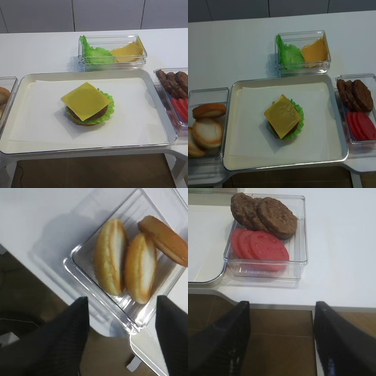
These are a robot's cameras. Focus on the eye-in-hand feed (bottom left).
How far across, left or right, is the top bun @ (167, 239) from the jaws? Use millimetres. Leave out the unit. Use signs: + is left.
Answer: -56
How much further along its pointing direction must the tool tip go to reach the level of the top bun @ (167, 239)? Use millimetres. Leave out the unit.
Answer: 127
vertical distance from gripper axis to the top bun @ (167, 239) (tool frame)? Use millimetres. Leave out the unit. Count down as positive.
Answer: -23
